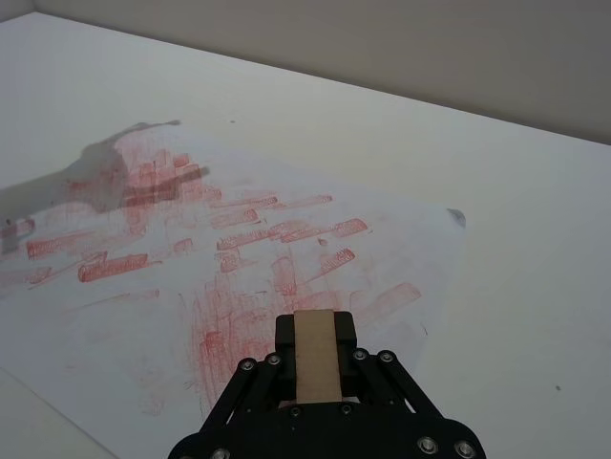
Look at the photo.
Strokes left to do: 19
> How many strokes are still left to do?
There are 19 strokes left to do.
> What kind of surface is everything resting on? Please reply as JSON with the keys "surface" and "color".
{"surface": "flat tabletop or similar smooth surface", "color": "white"}
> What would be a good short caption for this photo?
Gripper over red-marked paper
> please estimate depth for the point located at 316,357
Give it in cm. Reply in plain English.
The camera is 14.6 centimeters from the point located at 316,357.
> Tell me the distance from the camera to pixel 35,32. Give it in cm. Reply in plain English.
50.4 centimeters, roughly.
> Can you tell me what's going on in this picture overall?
A black gripper with a flat tan piece at its center is reaching over a sheet of white paper. The paper is covered with many reddish smudges and streaks, and a shadow falls across its left side. Around it is a plain, pale surface with a wall behind.
> Work out how far pixel 466,315 is from the camera's viewpoint. Give it in cm. Reply in plain English.
About 19.8 centimeters.
> Pixel 37,173 and the point located at 316,357: distance in cm? Reply in plain English.
My estimate is 27.5 centimeters.
